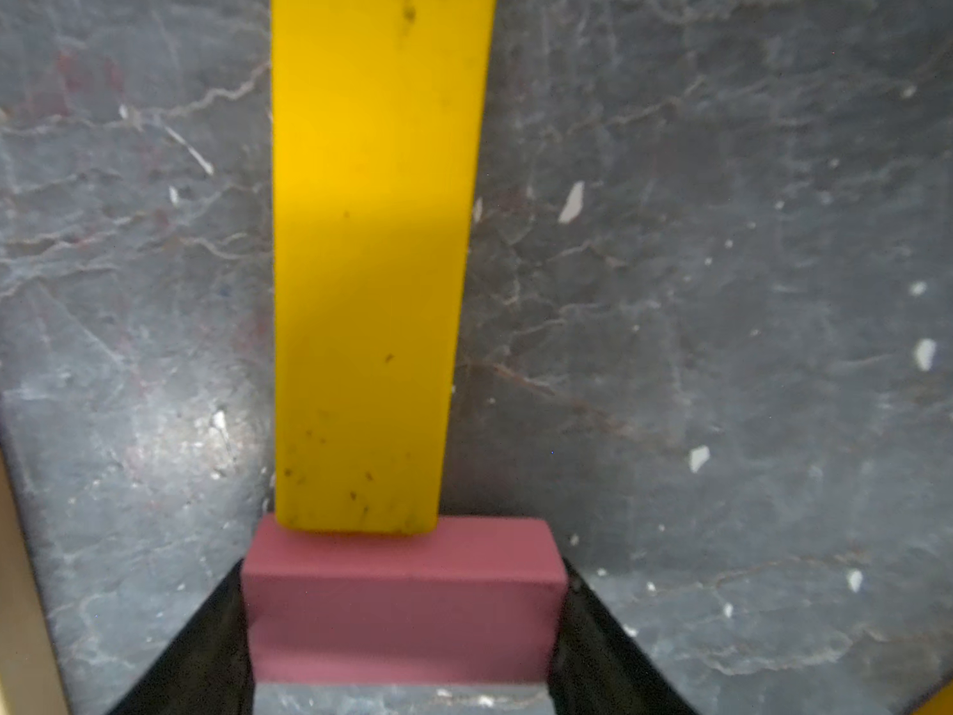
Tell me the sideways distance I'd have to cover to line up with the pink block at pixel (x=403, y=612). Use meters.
0.002 metres to the left.
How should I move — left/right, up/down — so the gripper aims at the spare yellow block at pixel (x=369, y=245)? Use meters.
0.007 metres to the left / 0.069 metres up.
